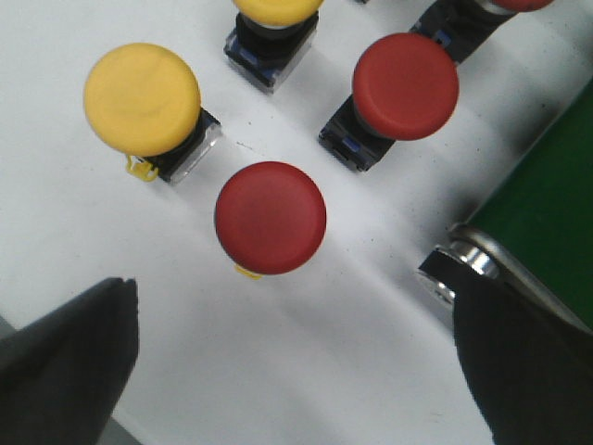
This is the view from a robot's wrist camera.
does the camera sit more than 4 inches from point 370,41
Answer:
Yes
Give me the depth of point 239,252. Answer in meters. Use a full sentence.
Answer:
The estimated depth of point 239,252 from the camera is 0.152 meters.
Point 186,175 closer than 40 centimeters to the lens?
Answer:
Yes
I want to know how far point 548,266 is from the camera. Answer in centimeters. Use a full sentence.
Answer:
The estimated depth of point 548,266 from the camera is 16.5 centimeters.
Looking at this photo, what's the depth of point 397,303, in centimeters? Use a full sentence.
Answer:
Looking through the camera, point 397,303 is about 22.9 centimeters away.
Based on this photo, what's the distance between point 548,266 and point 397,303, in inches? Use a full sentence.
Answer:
The vector from point 548,266 to point 397,303 has a length of 3.2 inches.
